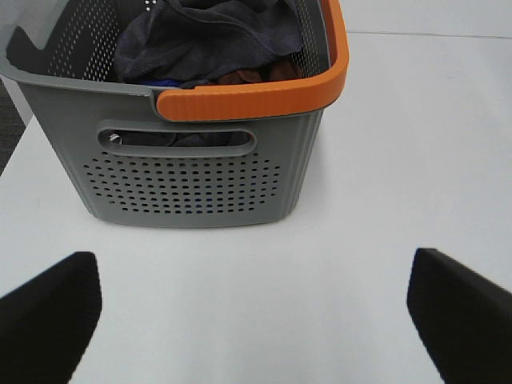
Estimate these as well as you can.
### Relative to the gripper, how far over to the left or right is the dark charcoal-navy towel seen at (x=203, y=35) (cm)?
left: 4.9

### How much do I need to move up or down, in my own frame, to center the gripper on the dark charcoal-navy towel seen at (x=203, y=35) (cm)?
up: 6.1

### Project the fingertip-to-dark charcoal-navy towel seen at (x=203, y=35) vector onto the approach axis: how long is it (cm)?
34.5

